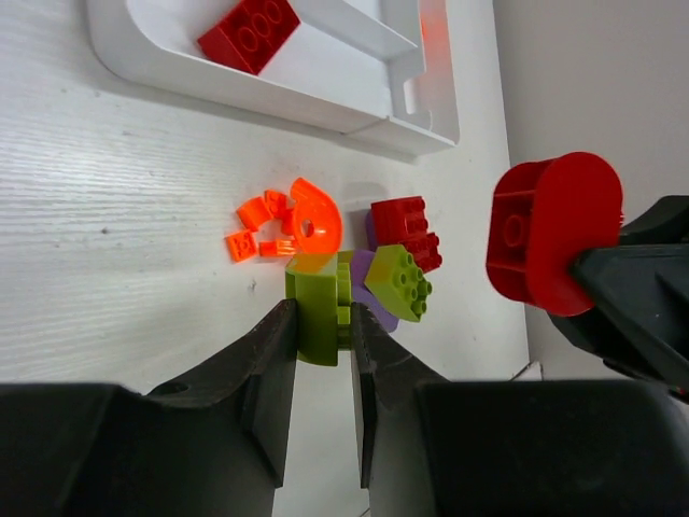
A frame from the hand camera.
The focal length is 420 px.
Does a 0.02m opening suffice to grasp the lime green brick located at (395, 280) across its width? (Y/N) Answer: N.
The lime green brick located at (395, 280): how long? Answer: 0.05m.
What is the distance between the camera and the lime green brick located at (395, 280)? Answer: 0.27m.
